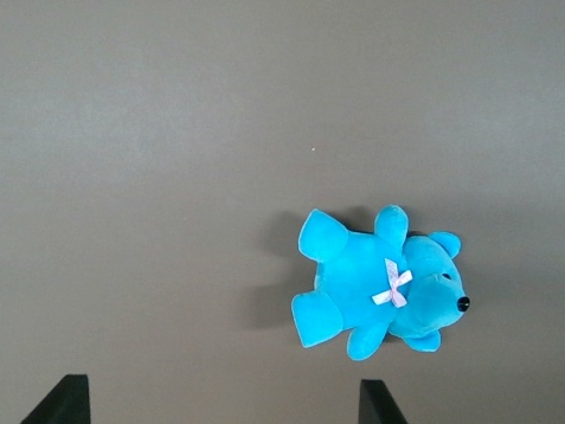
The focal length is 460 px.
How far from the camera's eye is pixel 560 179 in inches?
21.47

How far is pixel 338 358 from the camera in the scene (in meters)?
0.575

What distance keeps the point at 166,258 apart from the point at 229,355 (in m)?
0.144

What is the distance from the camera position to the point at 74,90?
51.8 cm

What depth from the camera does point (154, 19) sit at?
0.510m

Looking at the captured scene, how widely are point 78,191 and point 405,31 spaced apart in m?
0.414

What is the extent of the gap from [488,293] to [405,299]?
4.41 inches

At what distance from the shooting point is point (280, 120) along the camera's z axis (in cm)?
52.8

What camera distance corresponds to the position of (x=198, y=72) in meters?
0.520

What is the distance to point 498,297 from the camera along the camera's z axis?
0.558 meters

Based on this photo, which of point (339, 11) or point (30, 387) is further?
point (30, 387)

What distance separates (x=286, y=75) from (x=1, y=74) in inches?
12.85

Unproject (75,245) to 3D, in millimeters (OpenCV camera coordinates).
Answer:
(-251, 41, 539)

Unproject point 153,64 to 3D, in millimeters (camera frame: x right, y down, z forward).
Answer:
(-147, -166, 518)

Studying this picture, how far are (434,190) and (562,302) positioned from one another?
0.683ft

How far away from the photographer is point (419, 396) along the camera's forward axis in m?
0.570

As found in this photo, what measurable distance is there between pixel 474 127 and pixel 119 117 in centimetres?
40.4

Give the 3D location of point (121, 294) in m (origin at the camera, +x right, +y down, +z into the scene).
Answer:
(-0.198, 0.101, 0.549)

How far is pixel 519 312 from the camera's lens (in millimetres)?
561
